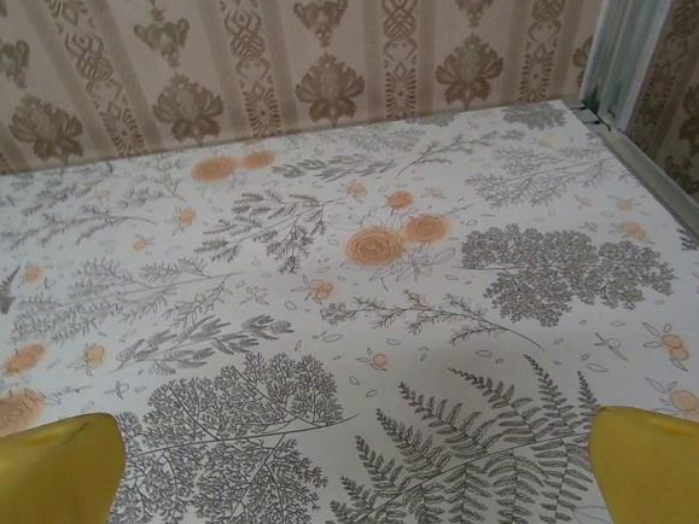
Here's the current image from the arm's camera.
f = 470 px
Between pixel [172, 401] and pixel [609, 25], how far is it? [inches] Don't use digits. Twenty inches.
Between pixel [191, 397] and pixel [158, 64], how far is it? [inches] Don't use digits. Thirteen inches.
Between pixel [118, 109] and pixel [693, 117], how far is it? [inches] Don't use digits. Twenty-one inches.
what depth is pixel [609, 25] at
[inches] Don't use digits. Seventeen inches.
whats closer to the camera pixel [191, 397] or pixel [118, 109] Pixel [191, 397].
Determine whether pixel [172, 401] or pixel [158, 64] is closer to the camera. Pixel [172, 401].
